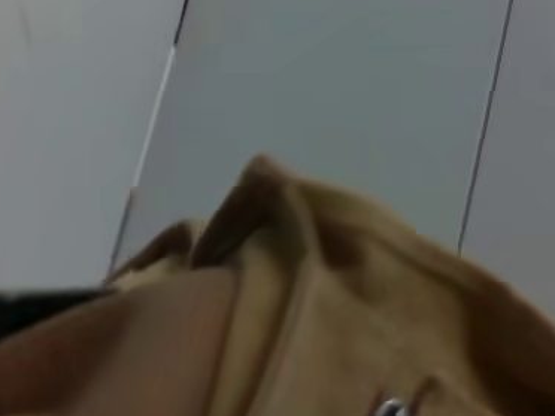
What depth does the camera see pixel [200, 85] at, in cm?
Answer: 91.4cm
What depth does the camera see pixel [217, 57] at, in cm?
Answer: 91.0cm
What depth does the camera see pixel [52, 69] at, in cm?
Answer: 86.0cm
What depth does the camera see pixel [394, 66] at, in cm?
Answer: 73.2cm
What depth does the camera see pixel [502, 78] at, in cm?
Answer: 65.5cm
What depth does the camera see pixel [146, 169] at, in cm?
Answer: 94.1cm
